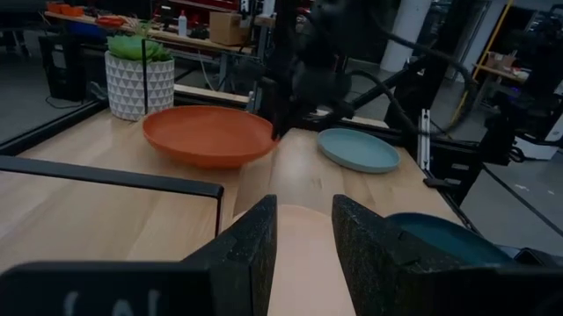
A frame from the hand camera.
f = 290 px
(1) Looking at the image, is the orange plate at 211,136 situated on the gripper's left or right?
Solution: Left
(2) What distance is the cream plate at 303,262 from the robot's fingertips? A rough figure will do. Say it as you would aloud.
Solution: Twenty-seven centimetres
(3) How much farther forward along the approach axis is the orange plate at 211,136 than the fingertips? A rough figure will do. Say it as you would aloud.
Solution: Forty-one centimetres
